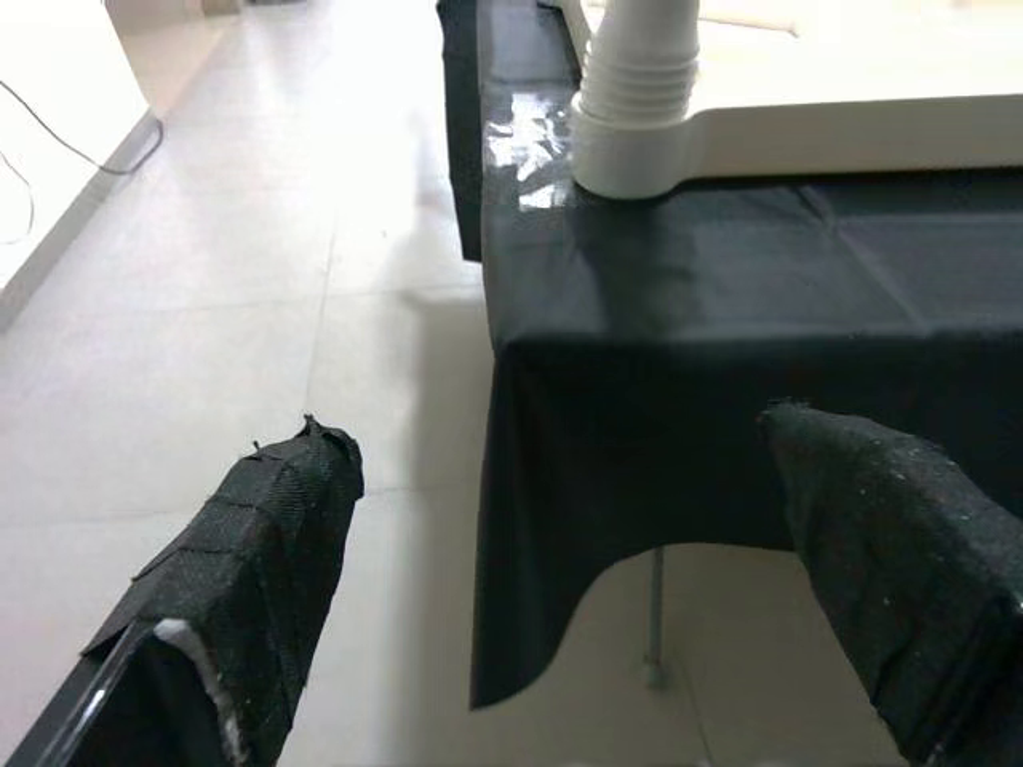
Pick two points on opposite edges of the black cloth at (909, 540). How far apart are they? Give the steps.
Real span ≈ 3.6 cm
Edge pixels: (845, 417), (990, 696)
Span in the image = sqrt((990 - 845)^2 + (696 - 417)^2) = 314 px
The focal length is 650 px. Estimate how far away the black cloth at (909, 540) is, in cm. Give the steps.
Depth = focal length * real span / span in the image = 650 * 3.6 / 314 = 7.5 cm
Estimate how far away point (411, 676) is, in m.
0.84
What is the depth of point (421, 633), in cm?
88.2
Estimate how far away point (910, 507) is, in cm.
7.2
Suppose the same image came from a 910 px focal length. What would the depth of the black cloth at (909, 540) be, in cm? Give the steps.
Depth = focal length * real span / span in the image = 910 * 3.6 / 314 = 10.4 cm
